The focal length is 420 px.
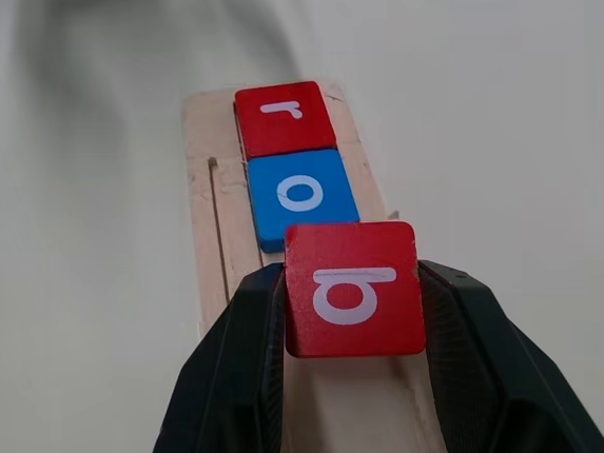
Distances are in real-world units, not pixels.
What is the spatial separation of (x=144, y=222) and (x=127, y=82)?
67 mm

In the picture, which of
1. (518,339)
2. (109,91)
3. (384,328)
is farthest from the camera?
(109,91)

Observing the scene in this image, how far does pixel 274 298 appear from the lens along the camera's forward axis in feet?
0.273

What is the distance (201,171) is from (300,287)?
69 mm

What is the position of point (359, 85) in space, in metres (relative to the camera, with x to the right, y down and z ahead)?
(0.024, -0.059, 0.176)

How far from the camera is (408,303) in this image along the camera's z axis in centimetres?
9.2

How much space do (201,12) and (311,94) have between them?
0.080 m

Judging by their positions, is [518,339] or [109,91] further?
[109,91]

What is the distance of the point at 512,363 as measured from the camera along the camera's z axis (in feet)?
0.205

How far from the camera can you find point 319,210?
0.434ft

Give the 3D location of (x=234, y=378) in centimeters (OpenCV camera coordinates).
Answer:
(-1.0, 2.3, 6.3)

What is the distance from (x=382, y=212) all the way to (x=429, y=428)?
0.070 m

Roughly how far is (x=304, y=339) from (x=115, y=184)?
0.096m

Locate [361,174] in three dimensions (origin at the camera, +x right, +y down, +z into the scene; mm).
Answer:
(21, -19, 151)

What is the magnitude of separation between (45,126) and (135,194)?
0.048 meters

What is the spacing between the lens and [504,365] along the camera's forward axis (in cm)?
6.2

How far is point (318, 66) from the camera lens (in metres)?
0.180

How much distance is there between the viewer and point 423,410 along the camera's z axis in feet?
0.351

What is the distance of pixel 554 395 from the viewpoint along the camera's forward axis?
0.195ft

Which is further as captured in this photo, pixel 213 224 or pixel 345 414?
pixel 213 224

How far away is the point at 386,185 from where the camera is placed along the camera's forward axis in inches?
6.00

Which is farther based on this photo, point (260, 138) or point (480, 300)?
point (260, 138)

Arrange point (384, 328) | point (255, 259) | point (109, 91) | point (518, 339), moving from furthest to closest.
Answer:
1. point (109, 91)
2. point (255, 259)
3. point (384, 328)
4. point (518, 339)
